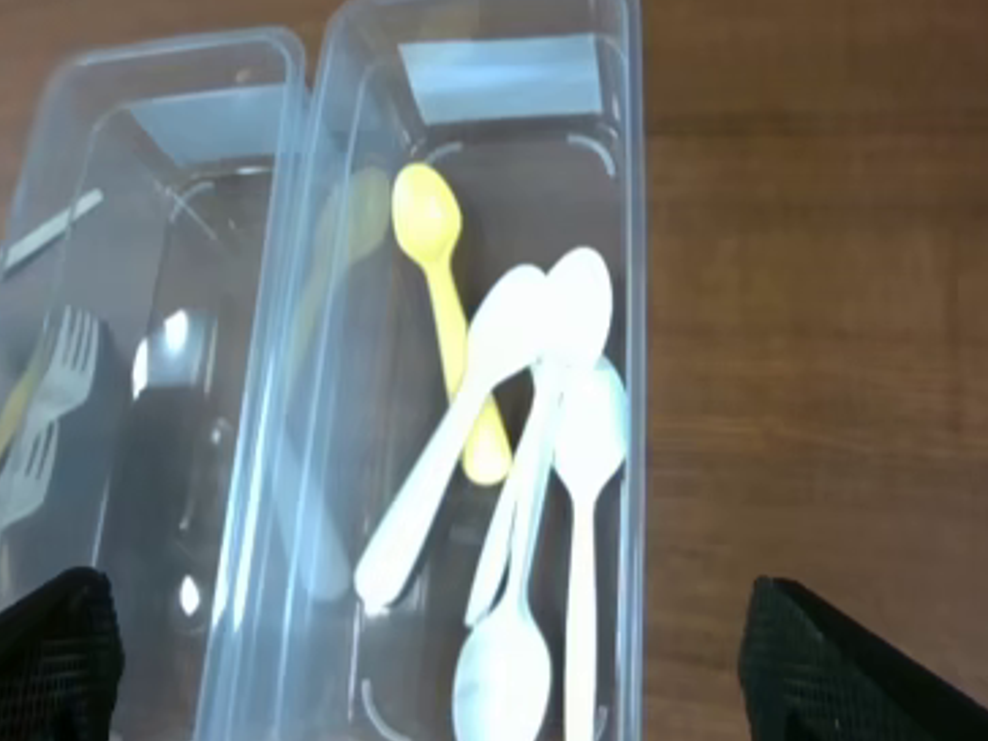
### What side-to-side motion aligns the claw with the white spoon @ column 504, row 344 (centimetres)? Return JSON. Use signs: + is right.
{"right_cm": 3.2}

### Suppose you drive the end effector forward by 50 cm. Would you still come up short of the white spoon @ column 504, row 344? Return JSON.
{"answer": false}

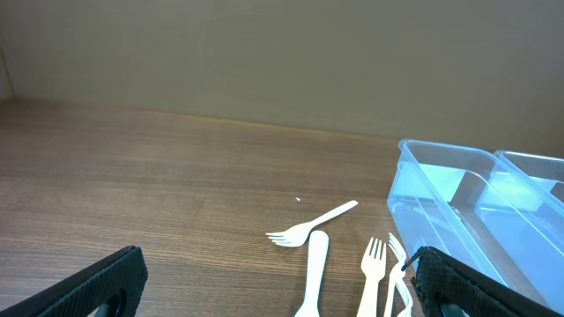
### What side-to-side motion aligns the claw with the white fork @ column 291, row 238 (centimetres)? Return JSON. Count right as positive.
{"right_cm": 1.1}

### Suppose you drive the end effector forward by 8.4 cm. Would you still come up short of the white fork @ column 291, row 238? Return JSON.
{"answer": true}

